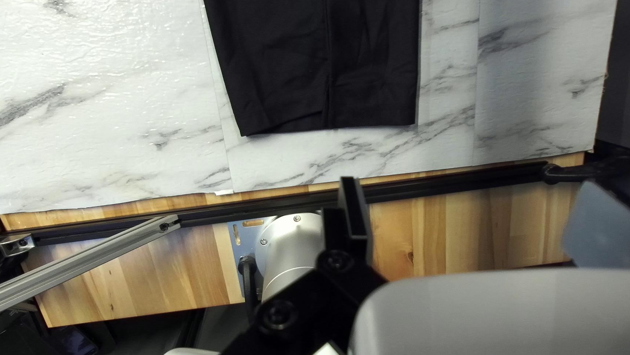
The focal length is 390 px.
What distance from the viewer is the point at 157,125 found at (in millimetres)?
459

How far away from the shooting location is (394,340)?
0.068 meters

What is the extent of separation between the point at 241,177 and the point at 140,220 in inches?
5.74

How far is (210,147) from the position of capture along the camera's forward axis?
0.471 m

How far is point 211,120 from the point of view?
1.511 ft

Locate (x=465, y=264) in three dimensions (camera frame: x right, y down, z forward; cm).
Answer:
(21.5, 12.4, 55.9)

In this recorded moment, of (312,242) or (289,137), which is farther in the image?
(289,137)

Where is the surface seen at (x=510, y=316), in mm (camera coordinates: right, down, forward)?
(35, 25, 71)

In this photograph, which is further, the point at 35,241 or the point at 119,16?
the point at 35,241

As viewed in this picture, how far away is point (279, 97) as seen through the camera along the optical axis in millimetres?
448

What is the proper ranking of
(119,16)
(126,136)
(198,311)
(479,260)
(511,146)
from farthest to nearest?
(198,311), (479,260), (511,146), (126,136), (119,16)

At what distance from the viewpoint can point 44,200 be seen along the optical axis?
48.0 centimetres

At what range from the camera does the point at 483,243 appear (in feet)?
1.800

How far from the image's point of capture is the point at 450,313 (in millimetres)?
72

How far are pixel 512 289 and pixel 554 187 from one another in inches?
20.79

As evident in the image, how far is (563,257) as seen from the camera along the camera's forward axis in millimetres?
567

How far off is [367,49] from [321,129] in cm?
10.5

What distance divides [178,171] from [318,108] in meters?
0.192

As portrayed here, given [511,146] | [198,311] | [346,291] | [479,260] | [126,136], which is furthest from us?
[198,311]

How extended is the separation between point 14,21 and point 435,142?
0.497 m

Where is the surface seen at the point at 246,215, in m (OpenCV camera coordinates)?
(-0.088, 0.048, 0.494)

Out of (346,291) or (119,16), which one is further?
(119,16)

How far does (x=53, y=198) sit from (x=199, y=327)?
2.223 ft
